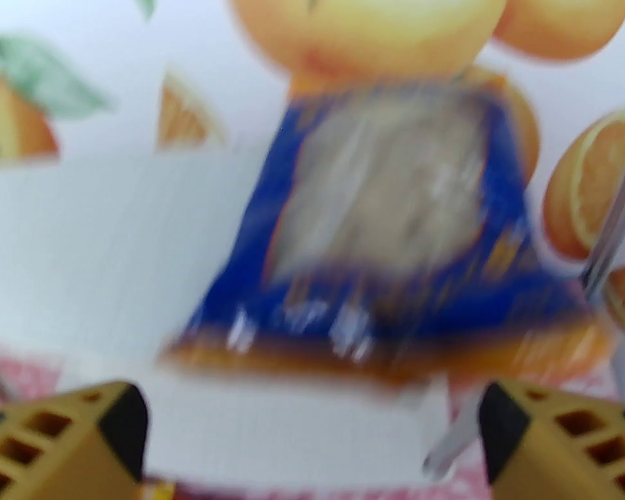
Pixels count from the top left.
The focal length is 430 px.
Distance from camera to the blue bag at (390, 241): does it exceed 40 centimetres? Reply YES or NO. NO
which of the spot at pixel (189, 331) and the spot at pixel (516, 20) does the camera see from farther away The spot at pixel (516, 20)
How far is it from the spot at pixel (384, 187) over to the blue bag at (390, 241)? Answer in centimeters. 3 centimetres
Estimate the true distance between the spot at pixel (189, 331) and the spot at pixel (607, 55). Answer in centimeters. 53 centimetres
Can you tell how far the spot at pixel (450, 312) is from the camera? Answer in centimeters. 16 centimetres
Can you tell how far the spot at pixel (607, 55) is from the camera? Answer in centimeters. 38 centimetres
